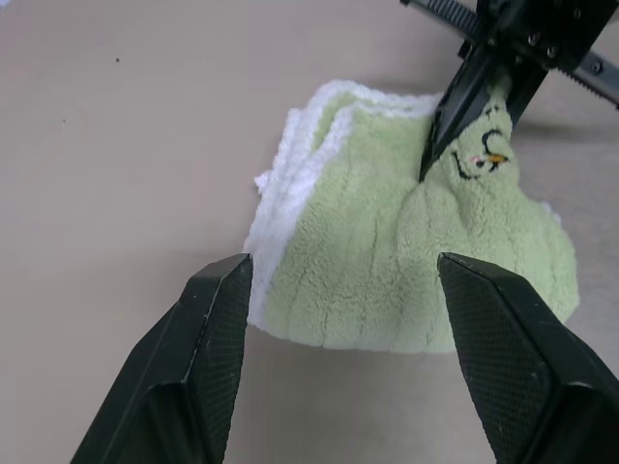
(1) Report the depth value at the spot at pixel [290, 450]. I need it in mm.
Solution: That's 139 mm.
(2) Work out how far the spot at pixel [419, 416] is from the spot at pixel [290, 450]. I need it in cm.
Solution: Straight line: 5.0 cm.
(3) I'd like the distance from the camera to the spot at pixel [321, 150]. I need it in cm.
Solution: It's about 19.8 cm away.
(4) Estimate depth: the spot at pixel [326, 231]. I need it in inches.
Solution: I'd estimate 6.4 in.
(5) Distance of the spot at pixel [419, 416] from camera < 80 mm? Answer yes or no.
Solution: no
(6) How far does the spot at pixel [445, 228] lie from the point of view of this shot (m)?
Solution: Maybe 0.157 m.
